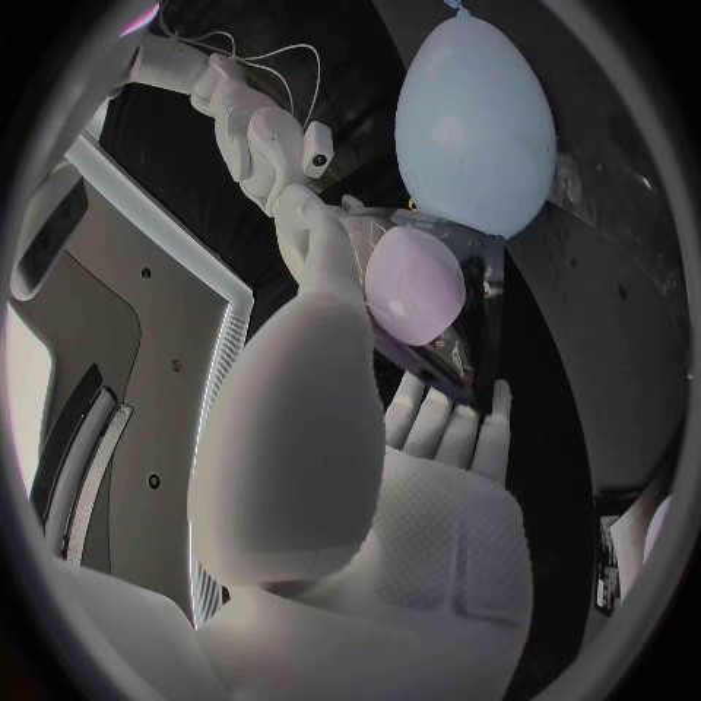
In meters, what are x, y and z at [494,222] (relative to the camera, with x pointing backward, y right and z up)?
(-0.140, 0.130, 0.096)

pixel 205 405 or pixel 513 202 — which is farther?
pixel 205 405

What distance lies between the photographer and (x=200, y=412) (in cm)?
116.7

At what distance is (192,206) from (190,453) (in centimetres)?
145.6

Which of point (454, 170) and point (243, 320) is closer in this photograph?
point (454, 170)

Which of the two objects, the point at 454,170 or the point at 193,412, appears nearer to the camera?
the point at 454,170

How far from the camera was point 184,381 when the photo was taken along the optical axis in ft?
3.59

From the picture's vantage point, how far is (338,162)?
1.00 m

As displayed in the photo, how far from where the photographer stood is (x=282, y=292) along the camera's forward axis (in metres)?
1.43

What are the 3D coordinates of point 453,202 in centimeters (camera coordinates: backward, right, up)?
(-14.5, 9.0, 10.8)

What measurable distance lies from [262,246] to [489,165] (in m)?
1.67

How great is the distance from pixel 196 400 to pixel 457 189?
1.64 metres

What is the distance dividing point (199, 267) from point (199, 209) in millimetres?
384

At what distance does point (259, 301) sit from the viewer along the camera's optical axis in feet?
5.55

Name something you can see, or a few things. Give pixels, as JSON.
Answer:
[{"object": "packet", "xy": [438, 349]}]

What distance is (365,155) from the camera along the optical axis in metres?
0.95

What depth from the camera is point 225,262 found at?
59.73 inches

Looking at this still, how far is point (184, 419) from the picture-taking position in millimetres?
1041
